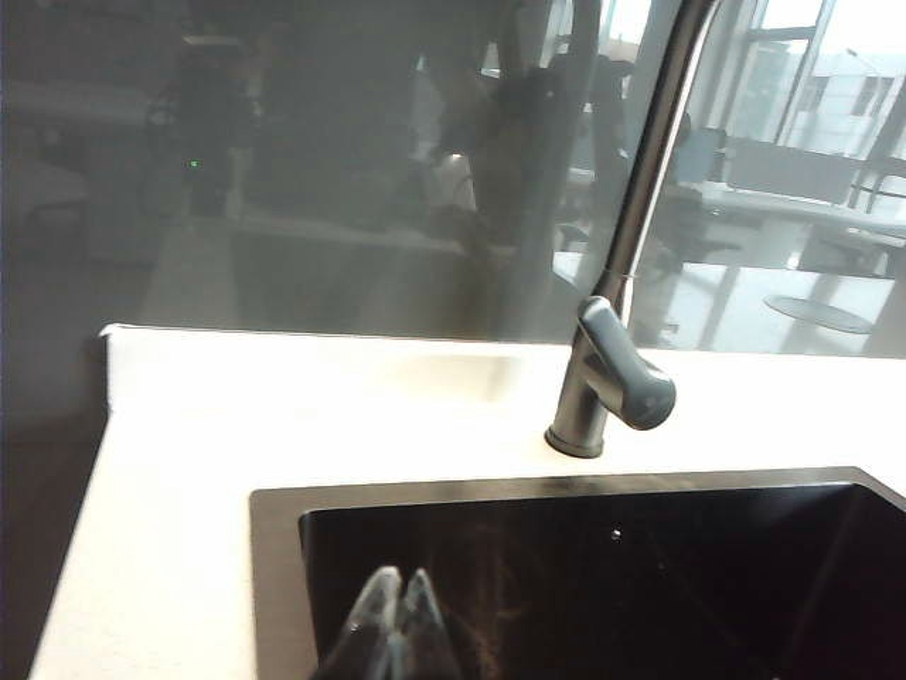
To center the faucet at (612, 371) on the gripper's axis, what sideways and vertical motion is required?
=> 98 mm right; 132 mm down
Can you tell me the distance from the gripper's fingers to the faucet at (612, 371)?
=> 323 mm
